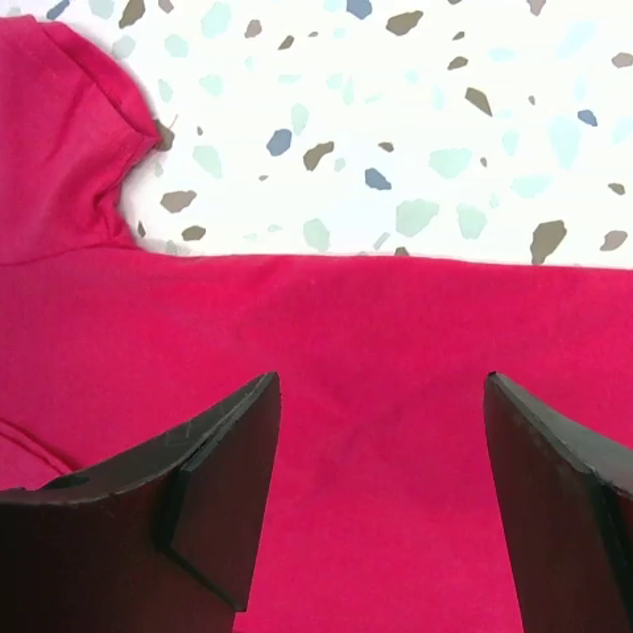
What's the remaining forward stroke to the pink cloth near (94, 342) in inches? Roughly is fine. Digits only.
4
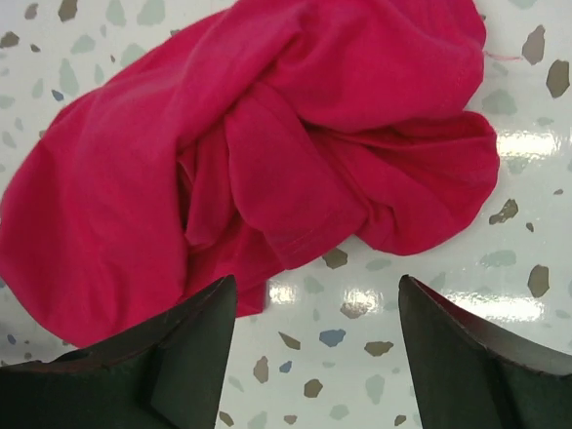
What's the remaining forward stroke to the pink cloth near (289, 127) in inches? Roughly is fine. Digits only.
4
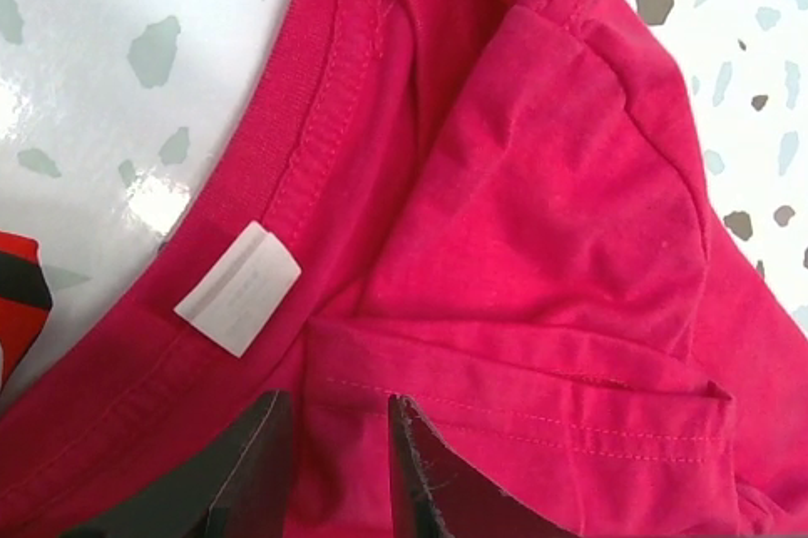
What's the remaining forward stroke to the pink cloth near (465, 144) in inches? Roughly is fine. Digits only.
2
